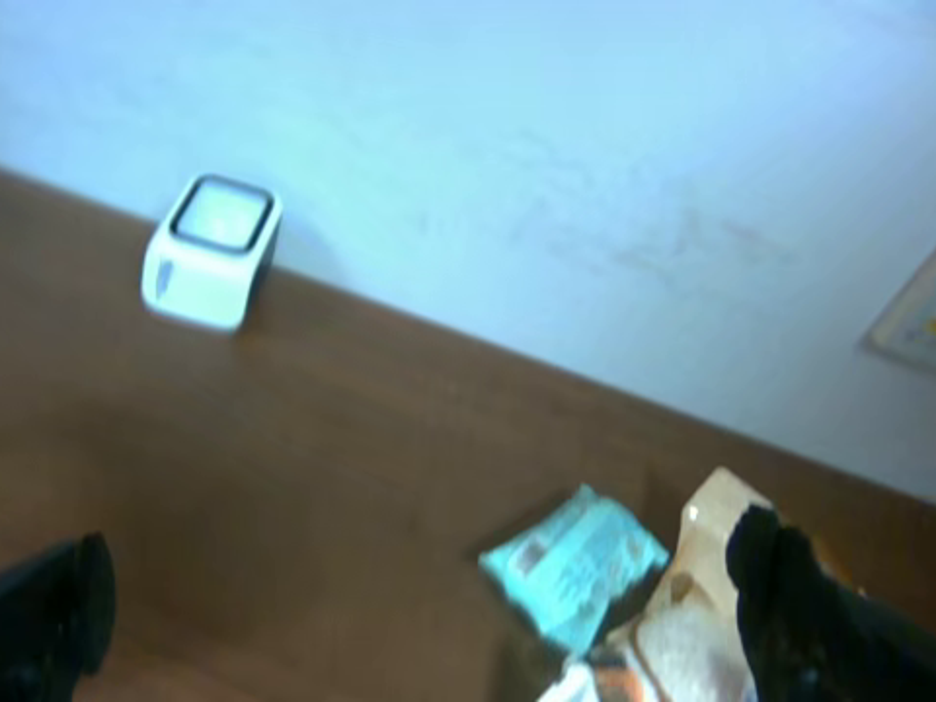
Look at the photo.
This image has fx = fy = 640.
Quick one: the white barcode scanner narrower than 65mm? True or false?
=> False
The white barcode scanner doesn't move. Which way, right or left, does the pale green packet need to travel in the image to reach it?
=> Left
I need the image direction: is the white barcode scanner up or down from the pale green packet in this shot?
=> Up
